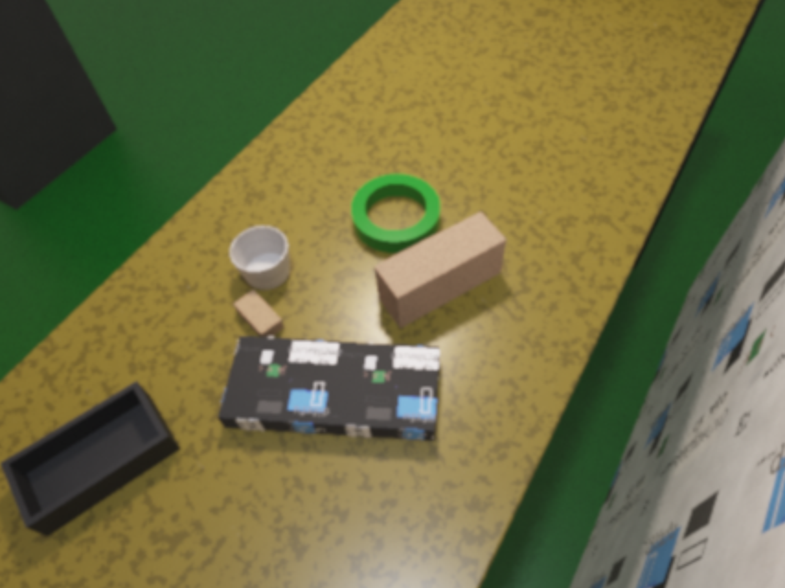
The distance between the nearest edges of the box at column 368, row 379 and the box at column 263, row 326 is 0.8 centimetres.
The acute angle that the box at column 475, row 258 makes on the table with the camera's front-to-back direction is 63°.
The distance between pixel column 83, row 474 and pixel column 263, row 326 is 21.9 centimetres.
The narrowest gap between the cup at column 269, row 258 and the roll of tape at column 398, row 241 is 8.5 centimetres.
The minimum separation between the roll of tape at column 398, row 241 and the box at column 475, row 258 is 3.5 centimetres.
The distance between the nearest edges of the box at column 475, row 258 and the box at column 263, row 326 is 10.9 centimetres.
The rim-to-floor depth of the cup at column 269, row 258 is 4.3 centimetres.
